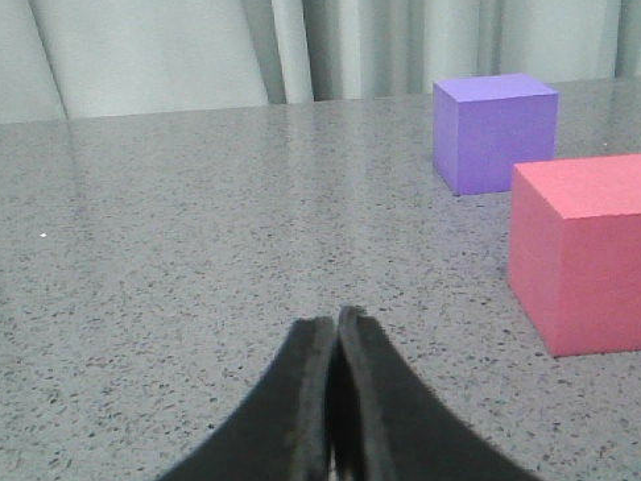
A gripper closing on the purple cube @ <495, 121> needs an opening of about 0.076 m.
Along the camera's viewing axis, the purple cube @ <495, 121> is 0.384 m out.
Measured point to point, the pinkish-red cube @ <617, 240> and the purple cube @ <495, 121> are 0.166 m apart.
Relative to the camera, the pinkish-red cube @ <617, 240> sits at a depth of 0.231 m.
